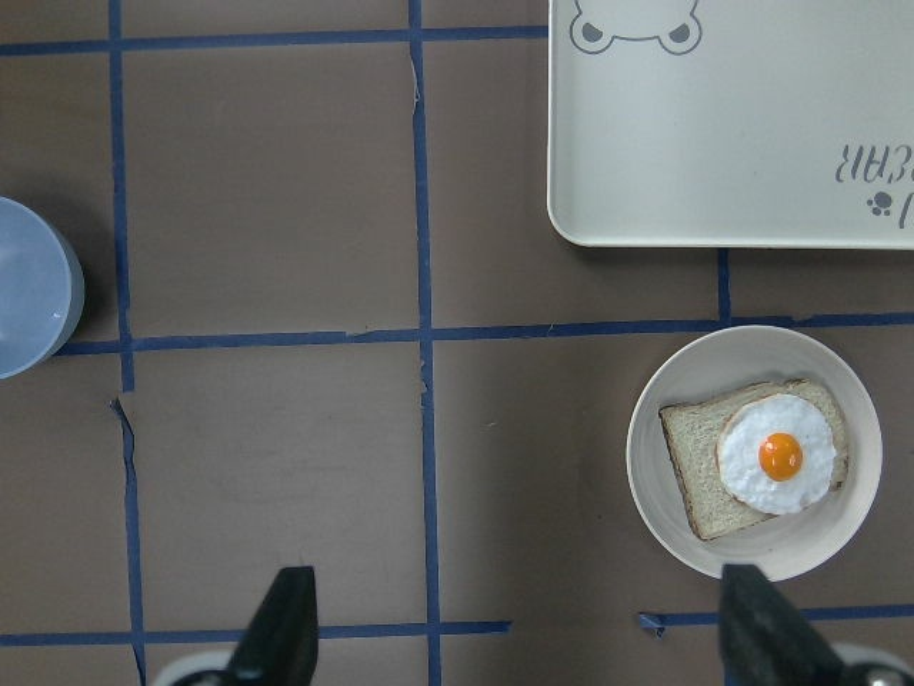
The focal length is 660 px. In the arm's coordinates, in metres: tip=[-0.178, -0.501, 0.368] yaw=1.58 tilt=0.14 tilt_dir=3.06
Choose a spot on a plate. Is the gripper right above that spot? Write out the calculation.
Plate: pixel (731, 358)
Going straight down, the gripper lands at: (474, 429)
Gap right in the image ≈ 0.204 m
Gap up in the image ≈ 0.054 m
Image right, in the arm's axes = (cos(yaw), sin(yaw)) = (cos(1.58), sin(1.58)) = (-0.009, 1.000)
Image up, in the arm's axes = (-sin(yaw), cos(yaw)) = (-1.000, -0.009)
Move = gap right · image right + gap up · image up = 0.204 · (-0.009, 1.000) + 0.054 · (-1.000, -0.009) = (-0.056, 0.204) m
New position = tip + move = (-0.178, -0.501) + (-0.056, 0.204) = (-0.234, -0.297) m
Distance to move = √((-0.056)² + 0.204²) = 0.212 m
Lined up (within 0.02 m)? 0.212 ≥ 0.02, so no
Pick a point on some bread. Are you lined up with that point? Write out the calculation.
Bread: pixel (693, 428)
Going straight down, the gripper lands at: (474, 429)
Gap right in the image ≈ 0.168 m
Gap up in the image ≈ 0.000 m
Image right, in the arm's axes = (cos(yaw), sin(yaw)) = (cos(1.58), sin(1.58)) = (-0.009, 1.000)
Image up, in the arm's axes = (-sin(yaw), cos(yaw)) = (-1.000, -0.009)
Move = gap right · image right + gap up · image up = 0.168 · (-0.009, 1.000) + 0.000 · (-1.000, -0.009) = (-0.002, 0.168) m
New position = tip + move = (-0.178, -0.501) + (-0.002, 0.168) = (-0.180, -0.333) m
Distance to move = √((-0.002)² + 0.168²) = 0.168 m
Lined up (within 0.02 m)? 0.168 ≥ 0.02, so no
